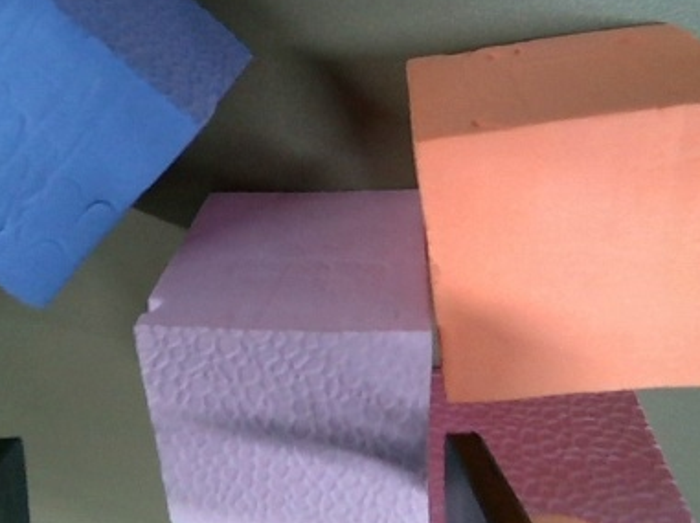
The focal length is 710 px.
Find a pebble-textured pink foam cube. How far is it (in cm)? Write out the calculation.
Position in the image: (285, 327)
Endpoints: (142, 368), (429, 368)
Apparent size = 429 - 142 = 287 px
Real size ~ 5.8 cm
Distance from the camera = focal length * real size / apparent size = 710 * 5.8 / 287 = 14.3 cm
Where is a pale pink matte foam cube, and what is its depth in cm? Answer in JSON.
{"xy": [579, 456], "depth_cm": 17.8}
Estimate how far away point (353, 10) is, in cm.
17.4
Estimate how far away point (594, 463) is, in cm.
17.5
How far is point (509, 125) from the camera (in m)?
0.123
